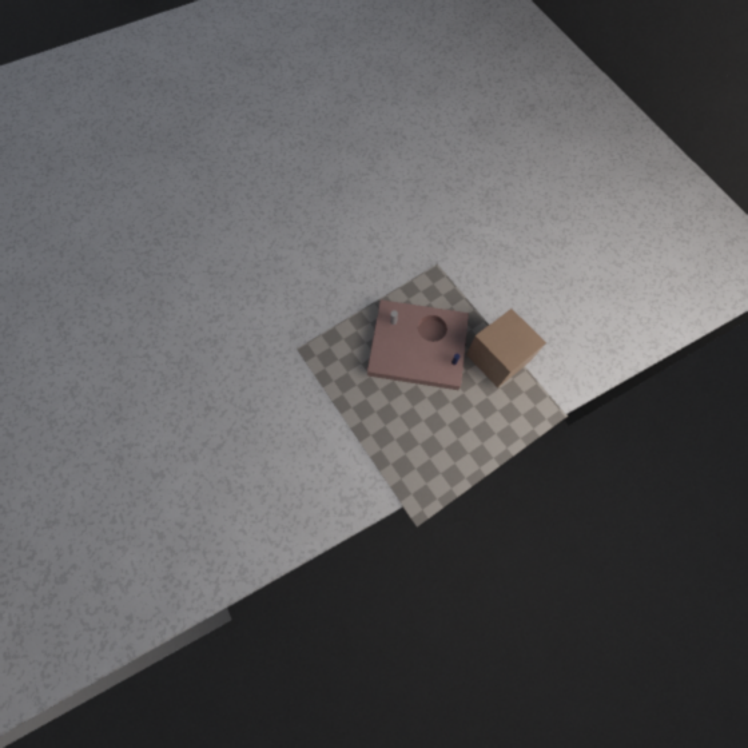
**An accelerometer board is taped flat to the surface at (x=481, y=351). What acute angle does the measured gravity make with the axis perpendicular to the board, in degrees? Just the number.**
89

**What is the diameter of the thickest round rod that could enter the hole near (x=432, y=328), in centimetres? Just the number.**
3.7

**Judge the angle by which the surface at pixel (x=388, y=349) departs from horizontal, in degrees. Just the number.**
0

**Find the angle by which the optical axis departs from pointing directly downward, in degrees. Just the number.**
20

